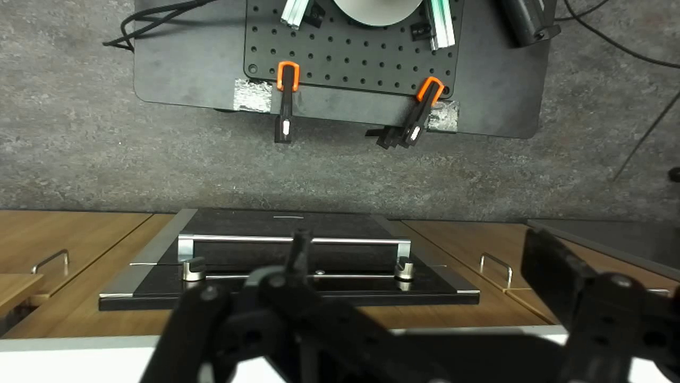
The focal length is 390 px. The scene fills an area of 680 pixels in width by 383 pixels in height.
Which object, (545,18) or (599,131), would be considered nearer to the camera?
(545,18)

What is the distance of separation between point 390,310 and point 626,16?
1446 millimetres

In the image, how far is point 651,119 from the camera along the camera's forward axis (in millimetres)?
1445

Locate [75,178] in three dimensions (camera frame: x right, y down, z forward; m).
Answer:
(-0.841, -0.044, 1.235)

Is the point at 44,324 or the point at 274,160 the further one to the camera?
the point at 274,160

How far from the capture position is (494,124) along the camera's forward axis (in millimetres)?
613

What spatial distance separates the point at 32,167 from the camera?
3.972ft

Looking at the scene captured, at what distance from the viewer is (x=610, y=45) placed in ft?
4.518

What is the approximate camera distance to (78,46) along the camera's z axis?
1174 mm

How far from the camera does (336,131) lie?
1318 mm

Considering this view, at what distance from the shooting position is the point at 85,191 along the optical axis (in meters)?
1.246

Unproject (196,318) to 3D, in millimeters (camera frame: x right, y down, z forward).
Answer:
(-37, 32, 99)

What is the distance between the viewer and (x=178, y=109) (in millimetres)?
1245

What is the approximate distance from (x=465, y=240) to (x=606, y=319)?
102.2cm

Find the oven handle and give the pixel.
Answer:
(292,239)

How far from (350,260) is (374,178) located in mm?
625

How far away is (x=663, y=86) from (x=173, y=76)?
5.538ft

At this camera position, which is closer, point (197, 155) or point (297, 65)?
point (297, 65)
